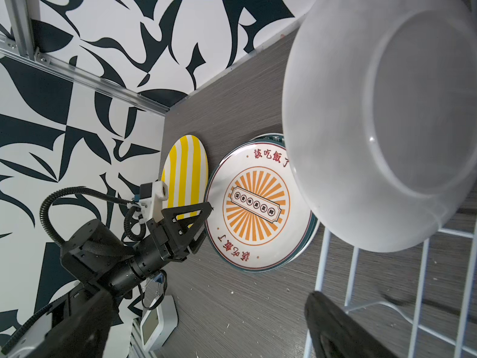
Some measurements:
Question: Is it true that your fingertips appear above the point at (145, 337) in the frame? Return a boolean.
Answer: True

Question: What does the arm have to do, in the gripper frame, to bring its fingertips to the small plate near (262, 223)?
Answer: Right by 76 mm, down by 116 mm, forward by 213 mm

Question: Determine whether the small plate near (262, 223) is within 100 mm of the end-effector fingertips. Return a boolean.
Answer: False

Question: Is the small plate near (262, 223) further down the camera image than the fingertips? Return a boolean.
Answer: False

